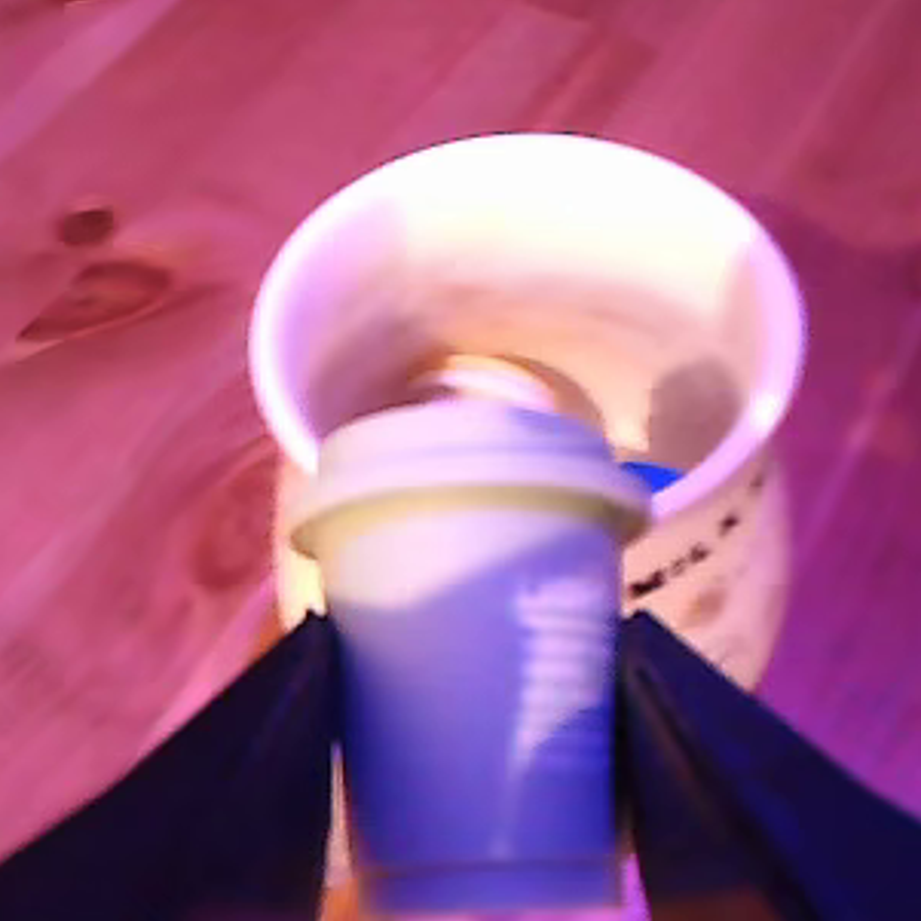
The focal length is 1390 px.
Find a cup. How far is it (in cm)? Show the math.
Position in the image: (463, 524)
Edge pixels: (466, 398), (482, 912)
Size in pixels = √((482 − 466)² + (912 − 398)²) = 514 px
Actual size ≈ 4.2 cm
Distance from the camera = focal length × actual size / size in pixels = 1390 × 4.2 / 514 = 11.4 cm
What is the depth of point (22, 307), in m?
0.329
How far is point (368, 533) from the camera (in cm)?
11.9
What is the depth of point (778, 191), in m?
0.340
